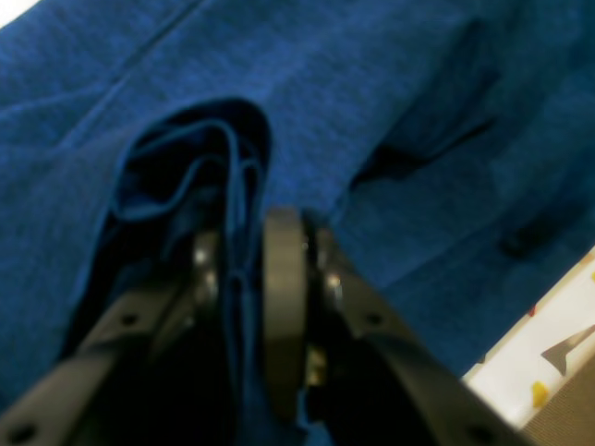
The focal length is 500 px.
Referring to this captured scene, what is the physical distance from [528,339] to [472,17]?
0.10 meters

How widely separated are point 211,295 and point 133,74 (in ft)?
0.27

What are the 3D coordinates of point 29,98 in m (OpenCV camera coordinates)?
(-0.075, -0.035, 0.137)

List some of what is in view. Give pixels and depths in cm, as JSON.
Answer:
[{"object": "t-shirt", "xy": [489, 71], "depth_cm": 17.2}]

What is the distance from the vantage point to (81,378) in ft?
0.22

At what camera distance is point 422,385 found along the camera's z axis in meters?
0.07

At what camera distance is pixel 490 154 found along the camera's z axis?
17.8cm

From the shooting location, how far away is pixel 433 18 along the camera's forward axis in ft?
0.52

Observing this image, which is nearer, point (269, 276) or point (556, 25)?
point (269, 276)

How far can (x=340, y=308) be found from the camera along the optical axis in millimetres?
89

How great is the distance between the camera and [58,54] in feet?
0.46

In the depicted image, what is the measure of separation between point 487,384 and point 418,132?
8.4 centimetres

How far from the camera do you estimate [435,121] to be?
16.4 centimetres

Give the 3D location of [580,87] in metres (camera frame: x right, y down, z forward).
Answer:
(0.103, -0.049, 0.197)

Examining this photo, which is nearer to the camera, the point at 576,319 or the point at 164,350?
the point at 164,350

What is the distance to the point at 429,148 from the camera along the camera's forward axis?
0.17 metres

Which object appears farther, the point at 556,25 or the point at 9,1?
the point at 556,25

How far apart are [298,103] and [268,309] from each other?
0.07m
